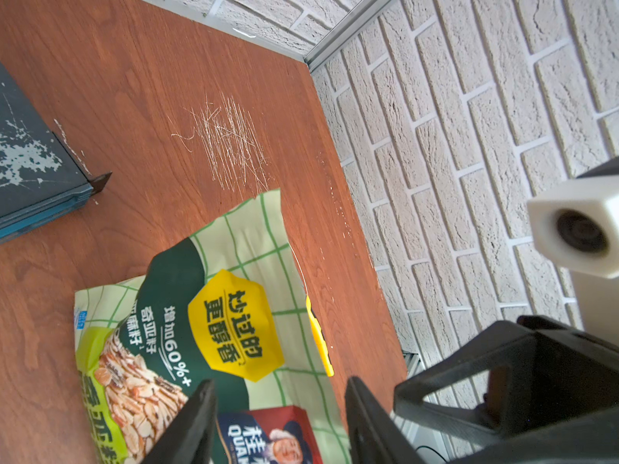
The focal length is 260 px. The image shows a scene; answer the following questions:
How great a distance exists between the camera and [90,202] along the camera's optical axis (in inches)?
8.67

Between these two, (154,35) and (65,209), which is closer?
(65,209)

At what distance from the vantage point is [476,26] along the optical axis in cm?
48.9

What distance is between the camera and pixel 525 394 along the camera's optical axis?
6.12 inches

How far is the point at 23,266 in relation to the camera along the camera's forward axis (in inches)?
7.00

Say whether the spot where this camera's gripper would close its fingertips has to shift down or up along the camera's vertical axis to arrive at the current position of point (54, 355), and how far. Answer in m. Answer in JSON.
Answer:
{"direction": "down", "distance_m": 0.037}

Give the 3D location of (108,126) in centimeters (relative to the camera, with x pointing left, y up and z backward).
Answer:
(20.5, 10.1, -24.8)

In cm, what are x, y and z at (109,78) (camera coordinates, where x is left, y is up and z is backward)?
(21.4, 15.3, -26.1)

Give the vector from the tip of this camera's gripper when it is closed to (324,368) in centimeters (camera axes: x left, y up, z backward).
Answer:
(-1.5, 0.2, -1.0)

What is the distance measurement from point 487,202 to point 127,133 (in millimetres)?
597

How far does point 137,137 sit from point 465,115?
55.0 cm

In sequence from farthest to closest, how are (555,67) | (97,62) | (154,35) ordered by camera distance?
(555,67) > (154,35) > (97,62)

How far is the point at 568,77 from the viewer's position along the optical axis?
446mm

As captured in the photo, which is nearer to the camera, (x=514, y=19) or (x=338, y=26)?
(x=514, y=19)

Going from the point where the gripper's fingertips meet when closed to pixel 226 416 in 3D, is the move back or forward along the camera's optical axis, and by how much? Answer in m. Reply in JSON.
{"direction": "forward", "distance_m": 0.027}

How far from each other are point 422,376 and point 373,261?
21.96 inches

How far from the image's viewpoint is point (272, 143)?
0.443 meters

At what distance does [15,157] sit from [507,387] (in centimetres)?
33.5

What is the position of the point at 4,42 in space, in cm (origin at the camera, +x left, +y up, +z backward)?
(25.9, 15.2, -20.1)

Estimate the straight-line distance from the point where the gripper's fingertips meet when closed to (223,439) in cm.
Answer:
6.0

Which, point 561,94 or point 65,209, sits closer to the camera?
point 65,209

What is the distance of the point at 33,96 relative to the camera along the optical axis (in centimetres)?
20.7

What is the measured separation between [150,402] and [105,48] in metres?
0.331

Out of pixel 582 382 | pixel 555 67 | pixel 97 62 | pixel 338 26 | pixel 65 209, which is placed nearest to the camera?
pixel 582 382

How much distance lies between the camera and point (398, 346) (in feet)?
2.077

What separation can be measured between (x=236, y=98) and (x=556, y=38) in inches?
19.36

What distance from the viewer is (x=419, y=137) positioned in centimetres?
57.4
